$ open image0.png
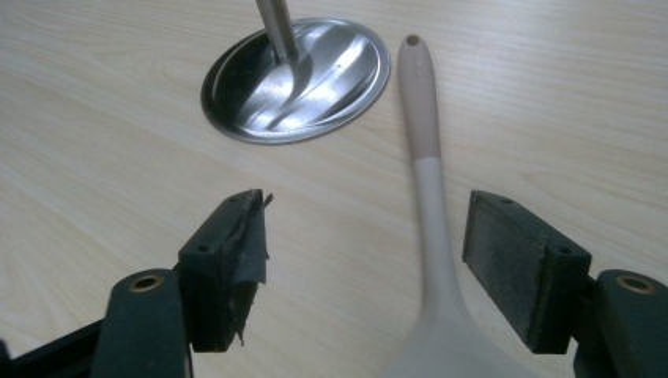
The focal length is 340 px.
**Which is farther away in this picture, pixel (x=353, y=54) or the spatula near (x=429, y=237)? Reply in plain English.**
It would be pixel (x=353, y=54).

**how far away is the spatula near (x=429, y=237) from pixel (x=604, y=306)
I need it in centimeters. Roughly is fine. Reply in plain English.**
Roughly 12 cm in a straight line.

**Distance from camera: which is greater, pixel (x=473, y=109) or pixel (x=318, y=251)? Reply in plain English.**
I'd go with pixel (x=473, y=109).

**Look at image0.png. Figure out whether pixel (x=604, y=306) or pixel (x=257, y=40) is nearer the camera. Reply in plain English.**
Pixel (x=604, y=306) is closer to the camera.

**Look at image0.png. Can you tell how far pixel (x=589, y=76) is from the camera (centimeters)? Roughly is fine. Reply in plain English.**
It's about 22 cm away.

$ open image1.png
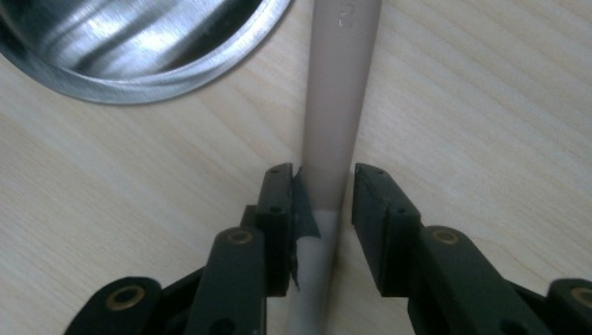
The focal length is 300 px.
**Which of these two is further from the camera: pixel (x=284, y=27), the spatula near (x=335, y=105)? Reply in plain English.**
pixel (x=284, y=27)

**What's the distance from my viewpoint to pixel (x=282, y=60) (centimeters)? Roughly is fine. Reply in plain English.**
I'd say 13 cm.

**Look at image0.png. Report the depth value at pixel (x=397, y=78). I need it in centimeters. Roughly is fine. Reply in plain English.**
Approximately 25 cm.

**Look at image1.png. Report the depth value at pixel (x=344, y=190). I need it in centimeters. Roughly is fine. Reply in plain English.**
I'd say 10 cm.

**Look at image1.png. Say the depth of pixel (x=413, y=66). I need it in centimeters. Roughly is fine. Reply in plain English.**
12 cm, roughly.

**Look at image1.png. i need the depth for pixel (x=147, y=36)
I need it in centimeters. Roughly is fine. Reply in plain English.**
I'd say 12 cm.

